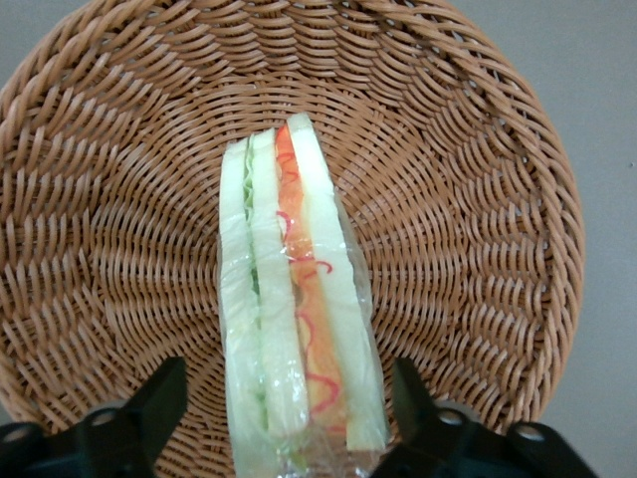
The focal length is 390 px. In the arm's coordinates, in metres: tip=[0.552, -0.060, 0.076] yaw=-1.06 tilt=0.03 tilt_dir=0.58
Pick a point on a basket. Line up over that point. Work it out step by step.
Basket: at (122, 110)
Going straight down, the gripper lands at: (292, 367)
Offset right in the picture ≈ -0.087 m
Offset up in the picture ≈ 0.116 m
Picture right, in the arm's axes = (cos(yaw), sin(yaw)) = (cos(-1.06), sin(-1.06)) = (0.489, -0.872)
Picture up, in the arm's axes = (-sin(yaw), cos(yaw)) = (0.872, 0.489)
Move = offset right × picture right + offset up × picture up = -0.087 × (0.489, -0.872) + 0.116 × (0.872, 0.489) = (0.059, 0.133) m
Goal = tip + move = (0.552, -0.060) + (0.059, 0.133) = (0.611, 0.073) m
Distance to move = √(0.059² + 0.133²) = 0.145 m
Lined up already (within 0.02 m)? 0.145 ≥ 0.02, so no
